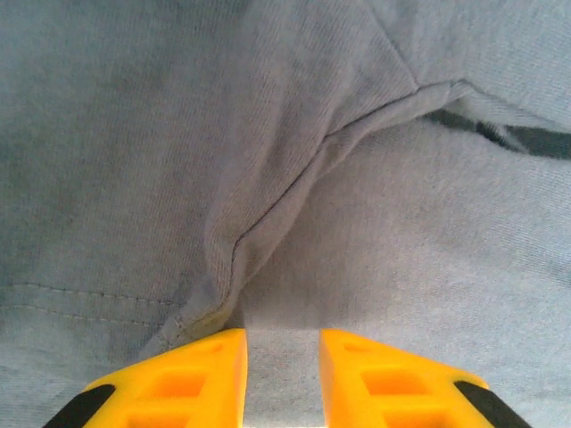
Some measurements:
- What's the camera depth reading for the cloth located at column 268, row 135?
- around 7.9 centimeters
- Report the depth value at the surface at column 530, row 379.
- around 12.0 centimeters
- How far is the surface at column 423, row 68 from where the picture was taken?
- around 7.8 centimeters
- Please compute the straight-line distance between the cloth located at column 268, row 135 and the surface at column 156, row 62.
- around 2.8 centimeters
